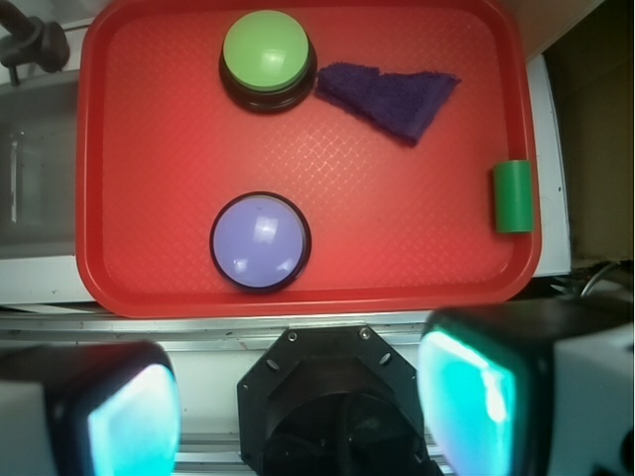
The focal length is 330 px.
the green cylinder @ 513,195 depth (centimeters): 27
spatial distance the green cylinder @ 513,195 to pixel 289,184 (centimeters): 19
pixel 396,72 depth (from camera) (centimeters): 28
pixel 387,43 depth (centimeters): 30
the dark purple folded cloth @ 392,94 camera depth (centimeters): 28
